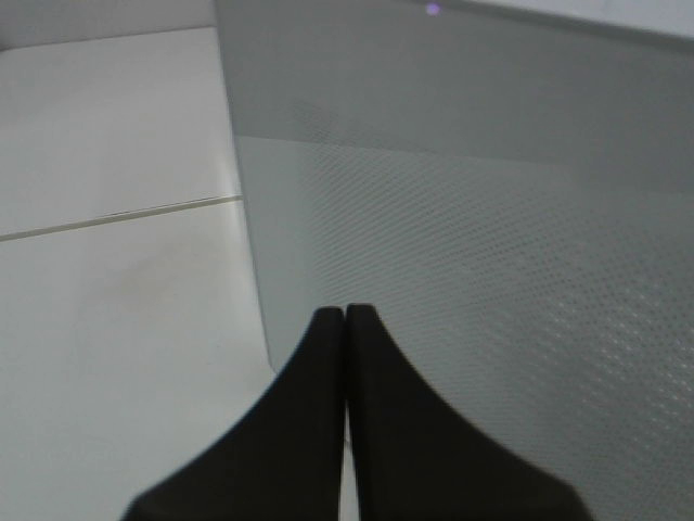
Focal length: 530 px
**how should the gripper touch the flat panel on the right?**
gently, avoid scratching its surface

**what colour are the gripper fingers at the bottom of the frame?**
black

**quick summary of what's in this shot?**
A black gripper is close to a flat grey panel with a fine dotted texture, with a pale surface crossed by a thin line on the left.

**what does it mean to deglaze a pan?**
loosen browned bits with liquid

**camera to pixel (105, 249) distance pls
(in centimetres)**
It's roughly 46.7 centimetres from the lens.

